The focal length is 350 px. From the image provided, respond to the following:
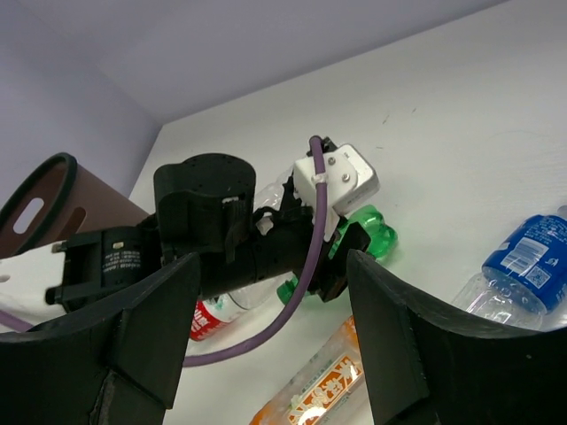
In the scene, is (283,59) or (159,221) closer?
(159,221)

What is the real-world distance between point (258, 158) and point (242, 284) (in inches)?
15.98

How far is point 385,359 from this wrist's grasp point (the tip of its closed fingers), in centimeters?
6.7

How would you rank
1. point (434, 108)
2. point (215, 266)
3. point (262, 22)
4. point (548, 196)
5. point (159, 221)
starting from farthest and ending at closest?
point (262, 22) > point (434, 108) > point (548, 196) > point (215, 266) > point (159, 221)

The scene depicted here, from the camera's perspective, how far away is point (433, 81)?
526 millimetres

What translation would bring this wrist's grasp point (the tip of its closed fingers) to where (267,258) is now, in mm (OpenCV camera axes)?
(-10, 17, 145)

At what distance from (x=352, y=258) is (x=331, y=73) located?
2.011 feet

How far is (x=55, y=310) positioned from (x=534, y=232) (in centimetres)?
37.2

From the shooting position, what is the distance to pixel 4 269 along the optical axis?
236 millimetres

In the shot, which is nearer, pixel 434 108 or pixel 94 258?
pixel 94 258

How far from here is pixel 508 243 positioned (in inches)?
12.18

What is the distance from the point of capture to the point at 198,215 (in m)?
0.234

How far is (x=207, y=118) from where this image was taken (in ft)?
2.820

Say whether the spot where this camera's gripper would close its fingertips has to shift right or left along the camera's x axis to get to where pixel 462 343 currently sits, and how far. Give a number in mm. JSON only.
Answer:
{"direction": "right", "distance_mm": 32}

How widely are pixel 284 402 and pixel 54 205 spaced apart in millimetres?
345

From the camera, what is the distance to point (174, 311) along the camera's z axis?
0.378ft

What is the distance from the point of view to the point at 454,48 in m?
0.540

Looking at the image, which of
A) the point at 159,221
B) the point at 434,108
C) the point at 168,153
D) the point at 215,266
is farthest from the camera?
the point at 168,153

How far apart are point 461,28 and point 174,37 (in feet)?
1.807

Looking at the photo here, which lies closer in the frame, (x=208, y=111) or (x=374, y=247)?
(x=374, y=247)

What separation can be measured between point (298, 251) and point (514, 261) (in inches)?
7.19

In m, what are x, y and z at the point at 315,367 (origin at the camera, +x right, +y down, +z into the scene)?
(0.030, 0.152, 0.347)

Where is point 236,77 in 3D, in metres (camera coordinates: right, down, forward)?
(-0.110, -0.313, 0.793)

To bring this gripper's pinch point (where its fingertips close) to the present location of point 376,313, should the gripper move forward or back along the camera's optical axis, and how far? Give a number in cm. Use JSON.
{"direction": "back", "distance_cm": 4.8}

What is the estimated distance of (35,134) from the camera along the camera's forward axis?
73.8cm

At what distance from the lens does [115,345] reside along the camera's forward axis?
0.077 metres

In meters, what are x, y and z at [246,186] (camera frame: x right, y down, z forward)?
(-0.026, -0.019, 0.237)
